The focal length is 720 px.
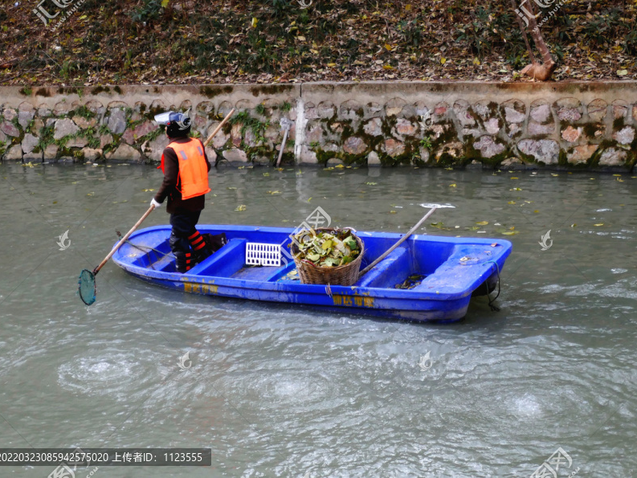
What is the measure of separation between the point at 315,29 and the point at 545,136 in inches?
191

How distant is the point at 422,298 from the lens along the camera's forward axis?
571cm

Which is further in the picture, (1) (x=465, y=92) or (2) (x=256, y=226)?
(1) (x=465, y=92)

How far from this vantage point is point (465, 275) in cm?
589

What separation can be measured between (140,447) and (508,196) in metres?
6.78

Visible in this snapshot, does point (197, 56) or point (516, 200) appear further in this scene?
point (197, 56)

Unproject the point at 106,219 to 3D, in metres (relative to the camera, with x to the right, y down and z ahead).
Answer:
(-2.82, -0.26, 9.47)

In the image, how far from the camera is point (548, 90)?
36.2 feet

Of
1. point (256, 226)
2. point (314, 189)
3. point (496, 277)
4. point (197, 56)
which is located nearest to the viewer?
point (496, 277)

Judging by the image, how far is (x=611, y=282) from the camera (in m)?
6.61

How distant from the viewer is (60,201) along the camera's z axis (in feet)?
34.9

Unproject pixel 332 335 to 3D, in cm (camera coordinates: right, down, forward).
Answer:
(12, 79, 589)

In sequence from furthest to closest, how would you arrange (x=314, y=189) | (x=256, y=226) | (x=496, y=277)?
1. (x=314, y=189)
2. (x=256, y=226)
3. (x=496, y=277)

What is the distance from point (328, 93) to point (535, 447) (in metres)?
8.87

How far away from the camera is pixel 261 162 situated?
12758mm

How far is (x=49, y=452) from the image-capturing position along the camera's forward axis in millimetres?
4440

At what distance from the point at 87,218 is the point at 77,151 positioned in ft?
15.5

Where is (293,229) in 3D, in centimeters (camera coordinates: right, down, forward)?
(-26, -10, 748)

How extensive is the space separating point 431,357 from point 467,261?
1.13m

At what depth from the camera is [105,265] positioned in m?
7.87

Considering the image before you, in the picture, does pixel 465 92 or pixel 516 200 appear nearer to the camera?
pixel 516 200

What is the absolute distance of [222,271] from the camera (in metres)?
7.26

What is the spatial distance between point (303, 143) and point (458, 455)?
8903 millimetres
